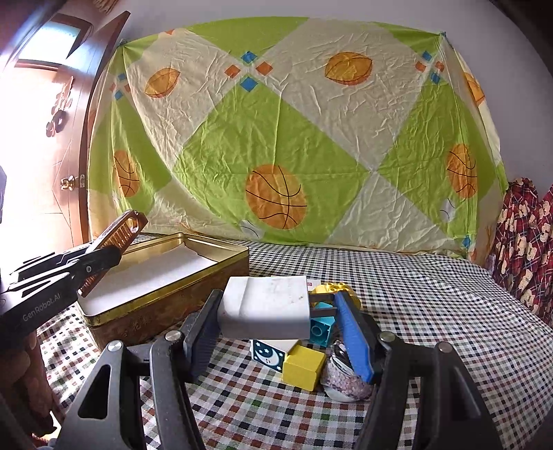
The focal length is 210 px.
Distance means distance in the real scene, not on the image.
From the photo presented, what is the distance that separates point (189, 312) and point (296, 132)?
0.444 metres

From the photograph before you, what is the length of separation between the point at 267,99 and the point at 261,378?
55.8 cm

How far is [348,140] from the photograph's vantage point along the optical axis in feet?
1.495

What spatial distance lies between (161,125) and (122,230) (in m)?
0.514

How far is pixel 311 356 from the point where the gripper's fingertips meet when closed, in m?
0.069

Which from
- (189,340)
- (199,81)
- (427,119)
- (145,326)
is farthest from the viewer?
(199,81)

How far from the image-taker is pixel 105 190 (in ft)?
1.901

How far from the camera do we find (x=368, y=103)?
42.4cm

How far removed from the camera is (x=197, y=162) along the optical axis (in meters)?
0.509

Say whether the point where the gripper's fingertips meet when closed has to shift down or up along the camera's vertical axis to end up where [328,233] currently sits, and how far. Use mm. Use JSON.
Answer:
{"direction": "up", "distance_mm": 49}

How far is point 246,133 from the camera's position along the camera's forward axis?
47.8cm

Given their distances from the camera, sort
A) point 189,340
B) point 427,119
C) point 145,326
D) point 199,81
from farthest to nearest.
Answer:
point 199,81
point 427,119
point 145,326
point 189,340

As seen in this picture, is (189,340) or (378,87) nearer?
(189,340)

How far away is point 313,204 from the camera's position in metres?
0.502

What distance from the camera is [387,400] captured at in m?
0.040

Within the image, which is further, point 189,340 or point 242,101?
point 242,101

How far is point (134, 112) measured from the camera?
0.500 metres

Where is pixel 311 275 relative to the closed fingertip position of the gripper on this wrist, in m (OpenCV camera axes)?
(0.060, 0.032, 0.257)

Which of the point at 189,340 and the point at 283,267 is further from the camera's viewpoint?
the point at 283,267

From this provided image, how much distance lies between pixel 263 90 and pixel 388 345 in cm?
57.2

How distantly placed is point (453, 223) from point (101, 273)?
717mm

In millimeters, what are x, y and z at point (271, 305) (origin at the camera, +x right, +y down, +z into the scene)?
(-4, 33, 101)

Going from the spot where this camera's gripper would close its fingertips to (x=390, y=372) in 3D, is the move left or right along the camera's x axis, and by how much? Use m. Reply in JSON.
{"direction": "right", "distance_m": 0.034}

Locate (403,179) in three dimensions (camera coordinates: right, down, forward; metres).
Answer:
(0.314, -0.147, 0.456)

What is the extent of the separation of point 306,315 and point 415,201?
0.519 meters

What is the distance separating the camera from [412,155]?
437 millimetres

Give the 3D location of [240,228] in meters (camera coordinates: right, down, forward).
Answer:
(-0.105, -0.026, 0.565)
